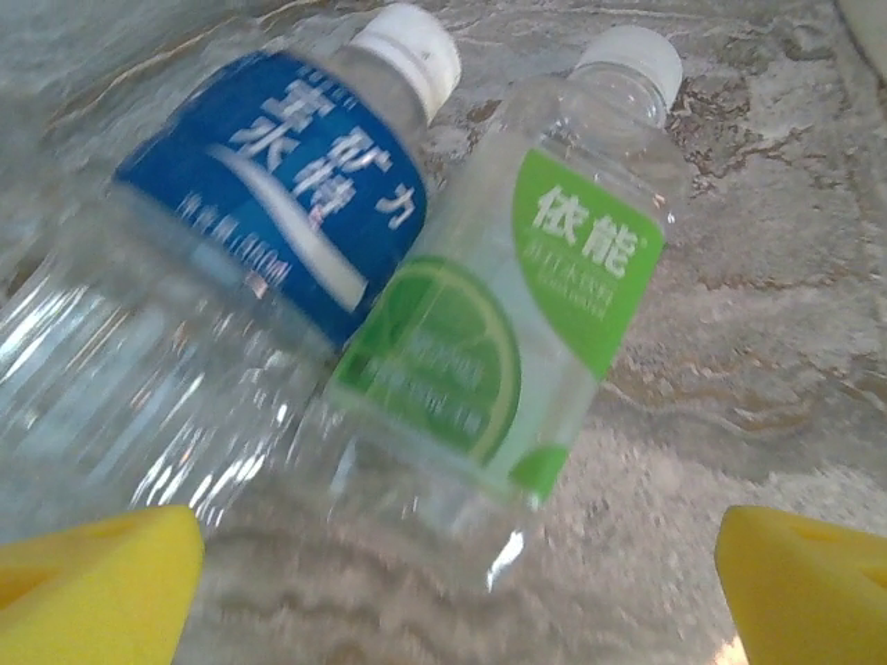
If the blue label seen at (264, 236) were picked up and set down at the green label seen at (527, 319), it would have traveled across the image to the right.
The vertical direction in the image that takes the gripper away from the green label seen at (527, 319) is down.
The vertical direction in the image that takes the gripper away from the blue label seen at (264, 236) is down.
